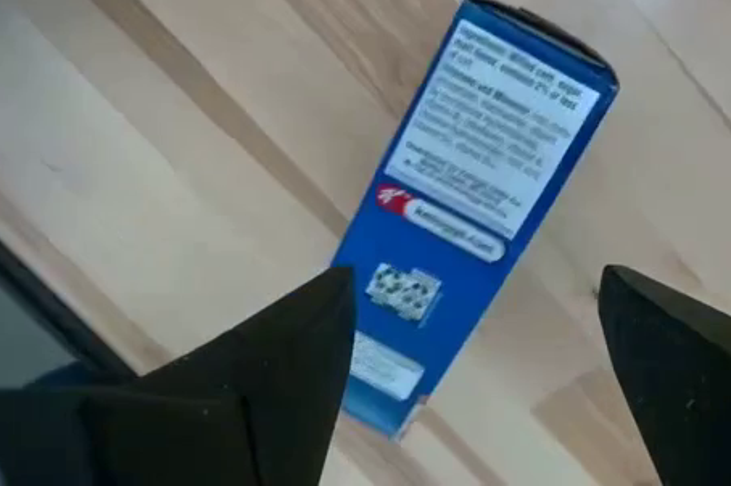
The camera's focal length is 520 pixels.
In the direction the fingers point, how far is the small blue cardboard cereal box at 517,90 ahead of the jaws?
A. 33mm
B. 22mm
A
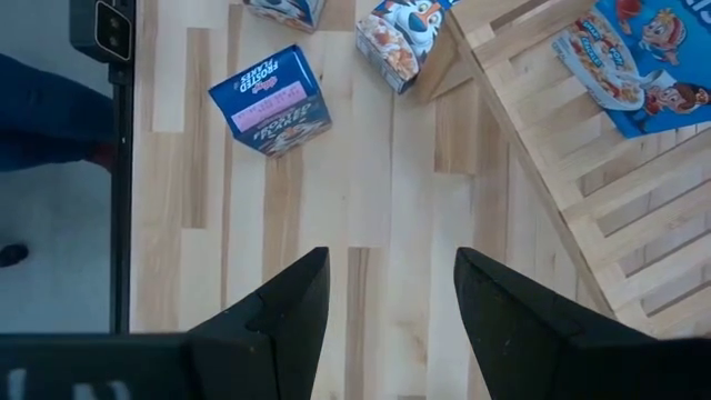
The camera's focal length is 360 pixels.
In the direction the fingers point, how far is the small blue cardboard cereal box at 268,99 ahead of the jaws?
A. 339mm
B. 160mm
B
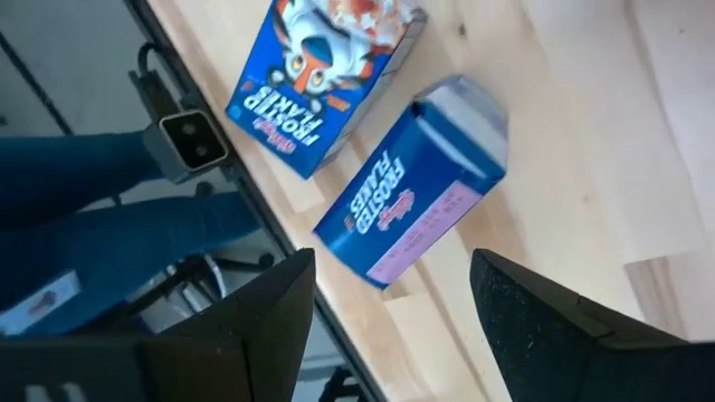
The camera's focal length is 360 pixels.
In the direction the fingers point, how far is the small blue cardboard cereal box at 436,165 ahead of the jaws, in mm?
15mm
